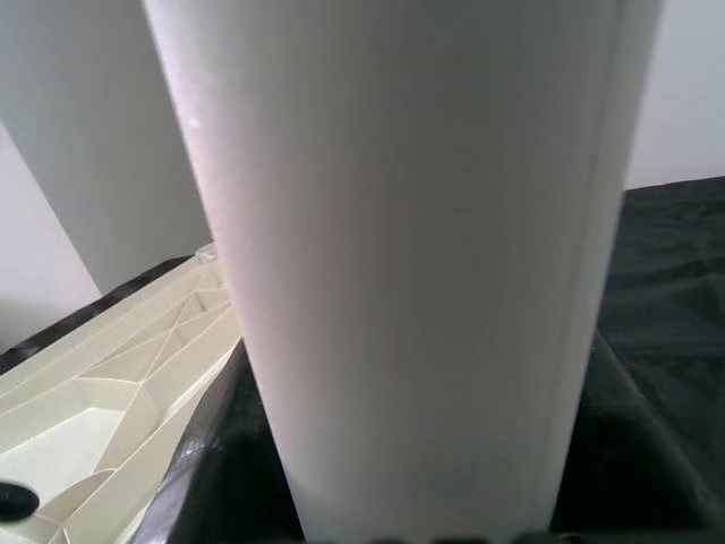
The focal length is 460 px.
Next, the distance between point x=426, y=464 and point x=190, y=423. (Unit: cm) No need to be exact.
3cm
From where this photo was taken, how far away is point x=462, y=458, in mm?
55mm
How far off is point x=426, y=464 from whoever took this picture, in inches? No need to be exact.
2in
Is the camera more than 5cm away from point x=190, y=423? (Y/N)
Y
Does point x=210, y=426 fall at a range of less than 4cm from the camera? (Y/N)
N
